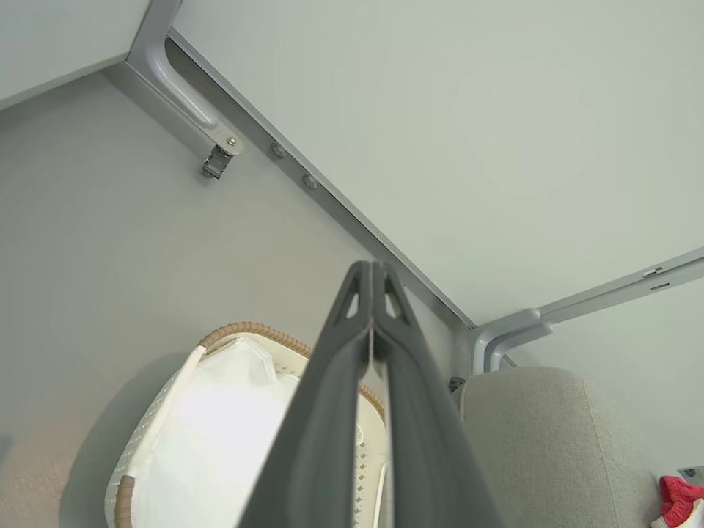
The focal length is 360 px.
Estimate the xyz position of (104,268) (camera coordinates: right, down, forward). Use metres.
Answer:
(-0.329, 0.006, 0.473)

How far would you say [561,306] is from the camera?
79.8 centimetres

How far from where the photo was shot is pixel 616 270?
709 mm

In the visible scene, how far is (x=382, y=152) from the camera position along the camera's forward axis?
694 mm

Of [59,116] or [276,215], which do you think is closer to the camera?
[59,116]

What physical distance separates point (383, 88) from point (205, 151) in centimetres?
35.4

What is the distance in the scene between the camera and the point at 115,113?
600 mm

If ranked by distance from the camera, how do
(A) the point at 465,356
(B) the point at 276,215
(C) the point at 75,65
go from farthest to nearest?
(A) the point at 465,356
(B) the point at 276,215
(C) the point at 75,65

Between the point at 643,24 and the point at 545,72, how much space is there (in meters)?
0.133

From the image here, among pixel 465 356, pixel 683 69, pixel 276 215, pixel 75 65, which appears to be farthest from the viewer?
pixel 465 356

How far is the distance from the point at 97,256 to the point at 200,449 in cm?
29.1

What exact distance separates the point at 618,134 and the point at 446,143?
276 mm

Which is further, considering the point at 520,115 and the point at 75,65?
the point at 520,115

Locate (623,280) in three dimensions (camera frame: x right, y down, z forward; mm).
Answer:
(570, 34, 718)

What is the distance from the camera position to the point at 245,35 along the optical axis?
2.074ft

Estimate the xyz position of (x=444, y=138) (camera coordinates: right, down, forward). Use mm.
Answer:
(168, -227, 648)

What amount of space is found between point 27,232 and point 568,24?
30.54 inches

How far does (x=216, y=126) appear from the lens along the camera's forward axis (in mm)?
621

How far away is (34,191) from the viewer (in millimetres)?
459

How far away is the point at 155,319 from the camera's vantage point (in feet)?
1.596

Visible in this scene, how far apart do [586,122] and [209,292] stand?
0.664m

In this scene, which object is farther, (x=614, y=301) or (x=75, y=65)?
(x=614, y=301)

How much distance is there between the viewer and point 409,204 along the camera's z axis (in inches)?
29.33
